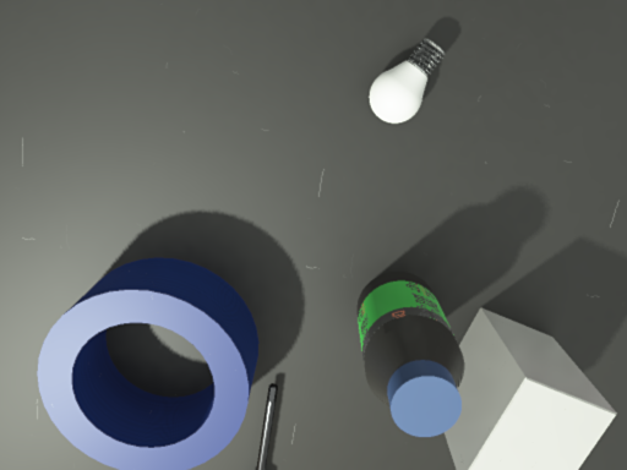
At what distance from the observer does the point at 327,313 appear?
1.075 feet

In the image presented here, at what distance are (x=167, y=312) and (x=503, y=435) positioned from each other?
17.4 cm

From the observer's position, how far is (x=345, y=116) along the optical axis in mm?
293

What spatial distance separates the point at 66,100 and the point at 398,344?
21.4 centimetres

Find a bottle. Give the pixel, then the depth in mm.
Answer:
(410, 354), 243 mm

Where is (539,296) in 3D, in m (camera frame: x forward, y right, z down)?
(0.322, 0.133, 0.036)

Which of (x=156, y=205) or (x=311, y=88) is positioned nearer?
(x=311, y=88)

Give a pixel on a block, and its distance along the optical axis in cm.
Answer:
(523,402), 25.5 cm

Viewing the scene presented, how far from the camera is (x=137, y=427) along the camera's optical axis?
31.5 cm

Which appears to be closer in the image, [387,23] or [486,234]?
[387,23]

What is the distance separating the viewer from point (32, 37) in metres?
0.284

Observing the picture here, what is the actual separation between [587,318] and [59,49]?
1.090ft

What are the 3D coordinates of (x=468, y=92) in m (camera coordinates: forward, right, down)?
(0.288, 0.082, -0.075)

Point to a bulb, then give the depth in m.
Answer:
[404, 85], 0.264 m

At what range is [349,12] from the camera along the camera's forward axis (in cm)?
27.8

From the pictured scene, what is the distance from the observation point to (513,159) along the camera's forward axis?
29.9cm

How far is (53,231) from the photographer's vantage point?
315 millimetres

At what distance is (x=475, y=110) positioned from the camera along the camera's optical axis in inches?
11.46

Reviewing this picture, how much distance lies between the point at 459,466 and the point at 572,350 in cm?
11.1
